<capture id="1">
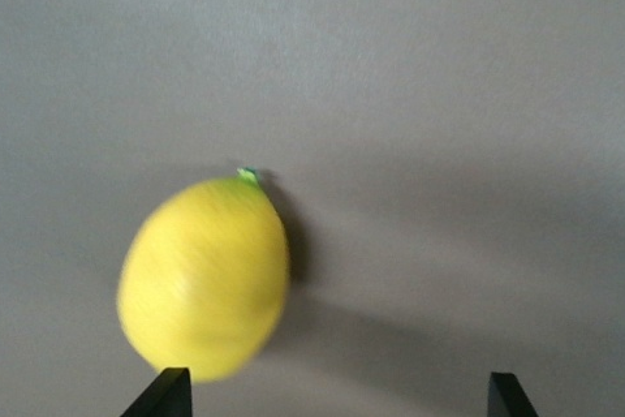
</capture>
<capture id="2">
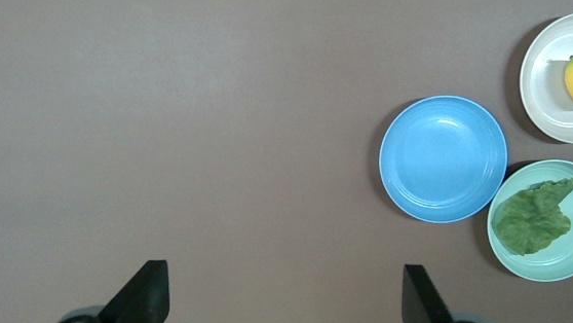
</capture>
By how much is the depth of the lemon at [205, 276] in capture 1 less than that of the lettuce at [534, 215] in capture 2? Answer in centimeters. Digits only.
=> 43.8
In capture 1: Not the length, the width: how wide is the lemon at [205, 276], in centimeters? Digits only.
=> 7.6
